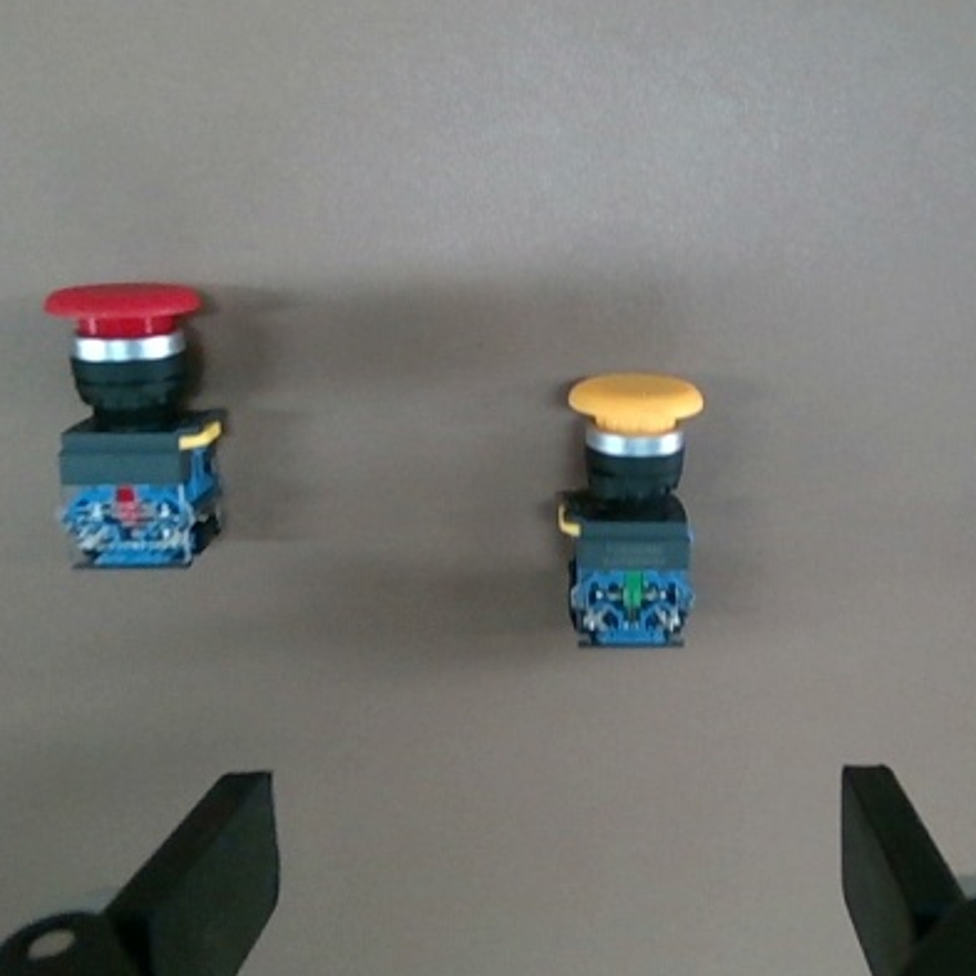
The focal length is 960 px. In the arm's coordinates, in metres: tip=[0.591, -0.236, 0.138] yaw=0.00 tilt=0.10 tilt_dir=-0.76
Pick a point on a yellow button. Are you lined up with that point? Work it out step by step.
Yellow button: at (629, 406)
Where the gripper would land: (549, 537)
Gap right in the picture ≈ 0.024 m
Gap up in the picture ≈ 0.046 m
Picture right, in the arm's axes = (cos(yaw), sin(yaw)) = (cos(0.00), sin(0.00)) = (1.000, 0.000)
Picture up, in the arm's axes = (-sin(yaw), cos(yaw)) = (0.000, 1.000)
Move = gap right × picture right + gap up × picture up = 0.024 × (1.000, 0.000) + 0.046 × (0.000, 1.000) = (0.024, 0.046) m
Target = tip + move = (0.591, -0.236) + (0.024, 0.046) = (0.615, -0.190) m
Distance to move = √(0.024² + 0.046²) = 0.052 m
Lined up (within 0.02 m)? 0.052 ≥ 0.02, so no
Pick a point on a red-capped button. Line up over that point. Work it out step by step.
Red-capped button: at (105, 309)
Where the gripper would land: (549, 537)
Gap right in the picture ≈ -0.118 m
Gap up in the picture ≈ 0.076 m
Picture right, in the arm's axes = (cos(yaw), sin(yaw)) = (cos(0.00), sin(0.00)) = (1.000, 0.000)
Picture up, in the arm's axes = (-sin(yaw), cos(yaw)) = (0.000, 1.000)
Move = gap right × picture right + gap up × picture up = -0.118 × (1.000, 0.000) + 0.076 × (0.000, 1.000) = (-0.118, 0.076) m
Target = tip + move = (0.591, -0.236) + (-0.118, 0.076) = (0.473, -0.160) m
Distance to move = √((-0.118)² + 0.076²) = 0.140 m
Lined up already (within 0.02 m)? 0.140 ≥ 0.02, so no
